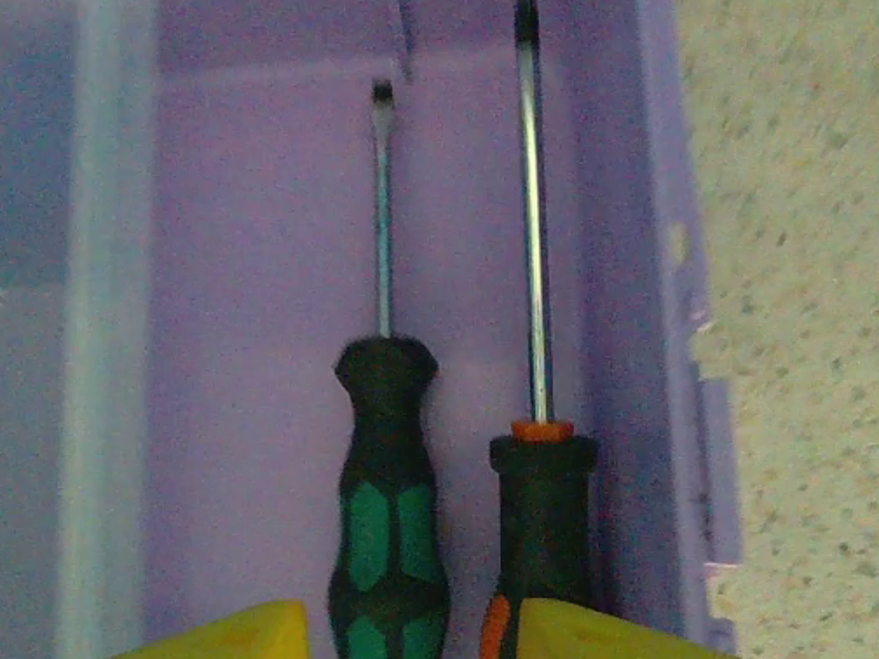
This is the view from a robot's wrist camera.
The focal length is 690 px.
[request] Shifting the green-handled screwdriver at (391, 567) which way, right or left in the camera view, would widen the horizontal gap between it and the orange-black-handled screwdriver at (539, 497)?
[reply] left
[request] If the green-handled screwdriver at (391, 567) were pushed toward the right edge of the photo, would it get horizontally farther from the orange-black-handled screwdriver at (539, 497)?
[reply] no
